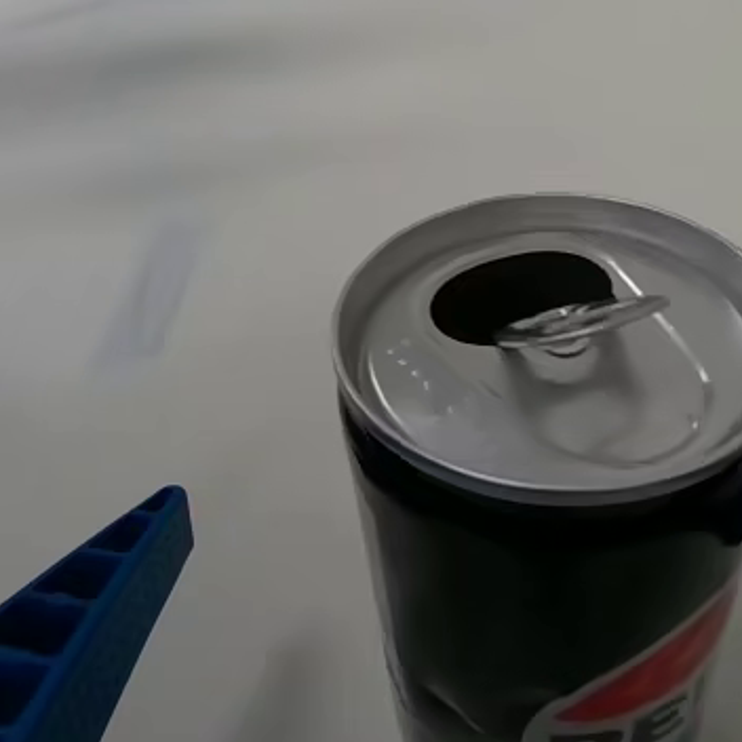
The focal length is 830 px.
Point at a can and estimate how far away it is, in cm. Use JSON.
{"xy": [563, 469], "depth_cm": 7.8}
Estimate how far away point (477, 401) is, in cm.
8.5
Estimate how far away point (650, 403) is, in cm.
8.5
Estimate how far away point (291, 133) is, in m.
0.362
